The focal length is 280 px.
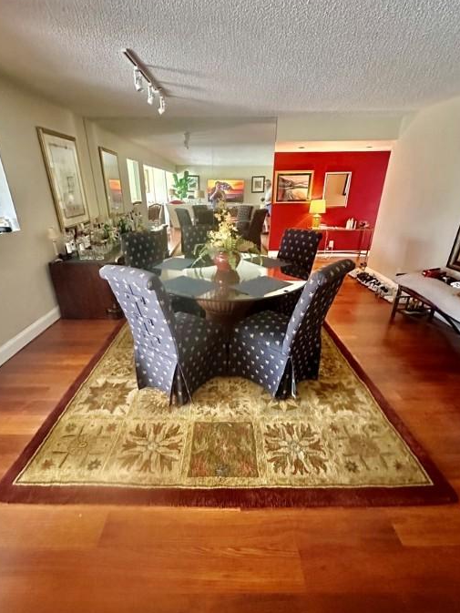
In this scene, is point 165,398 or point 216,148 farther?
point 216,148

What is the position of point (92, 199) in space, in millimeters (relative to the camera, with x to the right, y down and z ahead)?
(-2039, -1587, 4037)

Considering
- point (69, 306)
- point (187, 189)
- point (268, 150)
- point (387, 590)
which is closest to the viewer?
point (387, 590)

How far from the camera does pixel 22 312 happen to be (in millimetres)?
2613

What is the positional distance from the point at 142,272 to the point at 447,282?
293 cm

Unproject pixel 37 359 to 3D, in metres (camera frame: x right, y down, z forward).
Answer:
(-1.73, 0.48, 2.42)

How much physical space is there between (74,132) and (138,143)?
1.39 metres

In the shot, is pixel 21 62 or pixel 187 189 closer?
pixel 21 62

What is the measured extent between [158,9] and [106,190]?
3.15m

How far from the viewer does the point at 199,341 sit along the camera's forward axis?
1923 mm

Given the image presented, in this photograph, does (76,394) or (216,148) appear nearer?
(76,394)

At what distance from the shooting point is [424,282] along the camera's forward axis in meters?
2.85

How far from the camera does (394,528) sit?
4.19 ft

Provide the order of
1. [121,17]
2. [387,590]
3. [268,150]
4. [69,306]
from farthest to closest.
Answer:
[268,150] > [69,306] > [121,17] > [387,590]

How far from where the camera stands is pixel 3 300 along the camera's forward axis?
7.78 feet

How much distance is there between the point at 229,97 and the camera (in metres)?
3.02

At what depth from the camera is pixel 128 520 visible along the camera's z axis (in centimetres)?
127

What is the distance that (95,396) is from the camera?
1972mm

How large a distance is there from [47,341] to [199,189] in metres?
3.44

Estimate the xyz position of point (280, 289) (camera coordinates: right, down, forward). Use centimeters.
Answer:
(39, -13, 218)

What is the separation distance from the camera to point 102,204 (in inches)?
168

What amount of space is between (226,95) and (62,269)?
2555mm

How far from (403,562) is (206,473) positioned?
0.92 m
